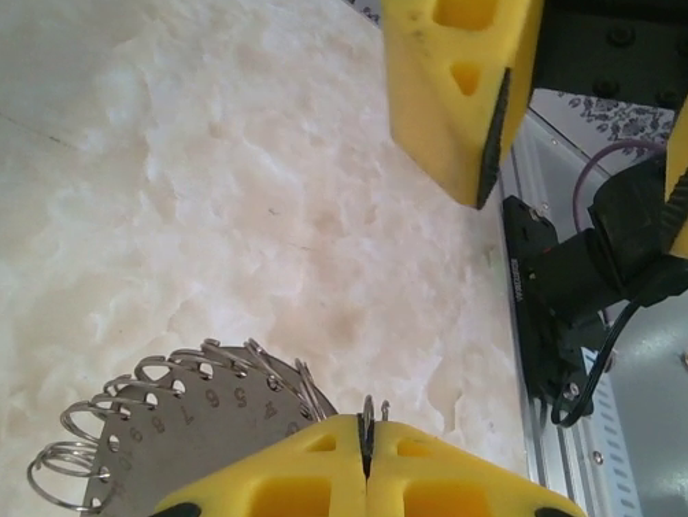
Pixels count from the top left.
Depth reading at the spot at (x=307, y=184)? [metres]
0.343 metres

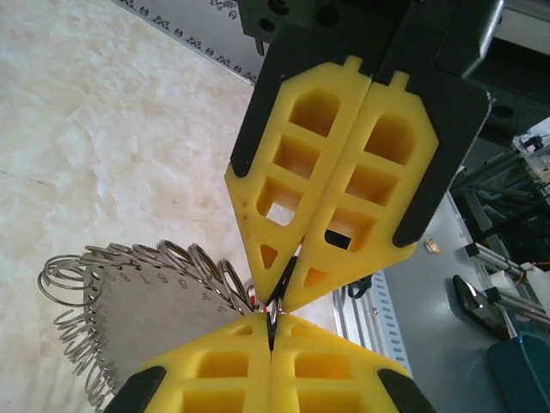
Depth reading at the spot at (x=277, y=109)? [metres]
0.084 metres

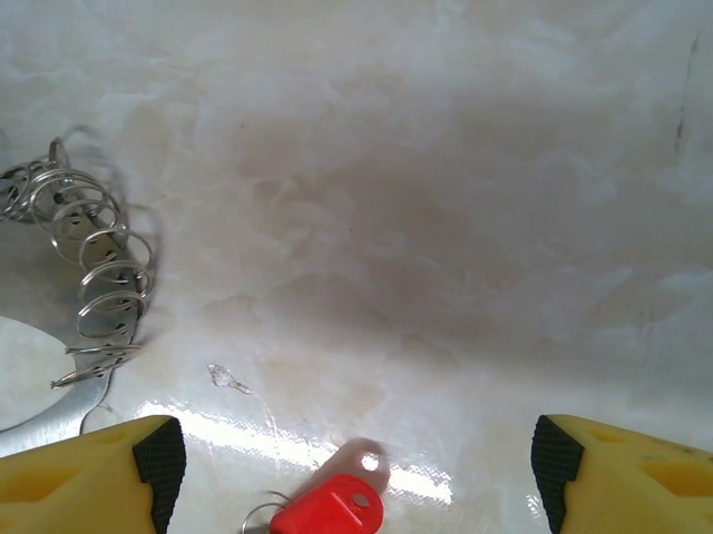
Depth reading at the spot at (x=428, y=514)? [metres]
0.145 metres

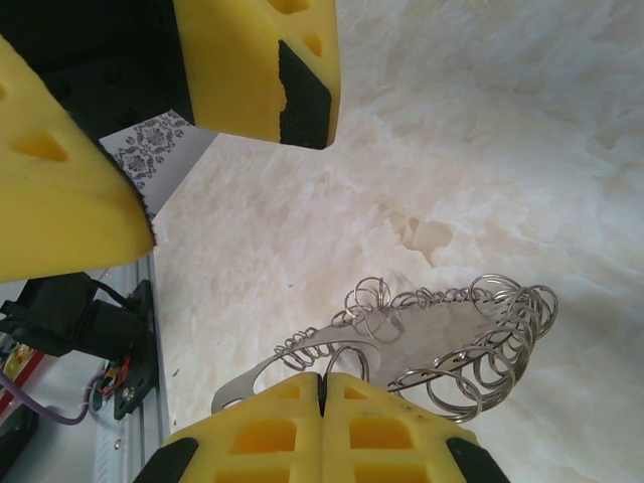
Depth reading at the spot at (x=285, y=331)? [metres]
0.311 metres

